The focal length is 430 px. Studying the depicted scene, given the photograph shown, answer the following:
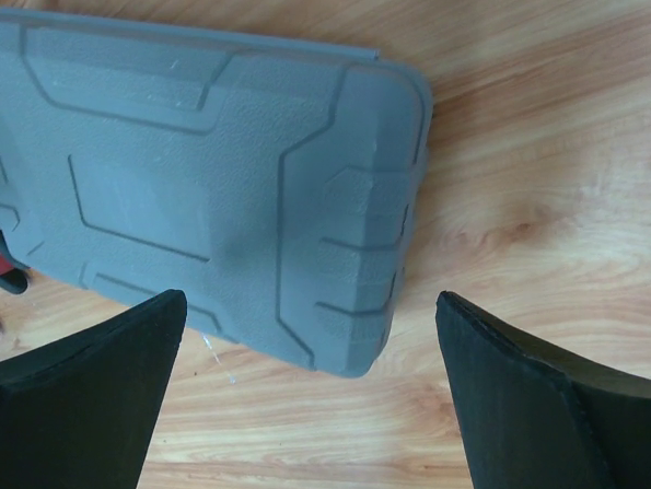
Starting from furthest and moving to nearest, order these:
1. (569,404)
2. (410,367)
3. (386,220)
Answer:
(410,367)
(386,220)
(569,404)

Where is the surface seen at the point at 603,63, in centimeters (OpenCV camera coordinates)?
(8.7, -5.6, 13.2)

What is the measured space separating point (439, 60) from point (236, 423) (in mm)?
256

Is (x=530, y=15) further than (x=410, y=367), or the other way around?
(x=410, y=367)

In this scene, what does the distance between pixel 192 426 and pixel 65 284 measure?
13.6cm

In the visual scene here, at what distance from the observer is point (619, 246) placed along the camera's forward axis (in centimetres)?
15.3

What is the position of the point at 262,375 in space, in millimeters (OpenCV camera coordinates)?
(-39, 80, 258)

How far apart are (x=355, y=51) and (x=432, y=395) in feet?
0.545

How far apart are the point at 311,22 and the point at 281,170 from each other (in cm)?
6.5

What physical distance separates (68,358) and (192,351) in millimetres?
195

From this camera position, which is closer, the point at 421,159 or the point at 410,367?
the point at 421,159

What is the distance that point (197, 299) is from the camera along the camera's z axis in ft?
0.575

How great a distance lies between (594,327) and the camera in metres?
0.169

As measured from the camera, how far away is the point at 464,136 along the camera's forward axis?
0.156m

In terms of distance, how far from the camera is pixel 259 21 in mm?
166

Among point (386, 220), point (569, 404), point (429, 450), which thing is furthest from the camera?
point (429, 450)

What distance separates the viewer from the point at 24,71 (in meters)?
0.157

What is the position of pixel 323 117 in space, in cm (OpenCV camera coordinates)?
(-0.1, -3.6, 12.1)

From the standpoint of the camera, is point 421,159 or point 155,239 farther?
point 155,239

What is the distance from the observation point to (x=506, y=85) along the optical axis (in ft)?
0.472

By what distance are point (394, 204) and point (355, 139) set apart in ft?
0.074

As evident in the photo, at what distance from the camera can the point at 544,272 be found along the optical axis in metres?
0.167

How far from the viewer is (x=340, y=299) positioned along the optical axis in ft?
0.487
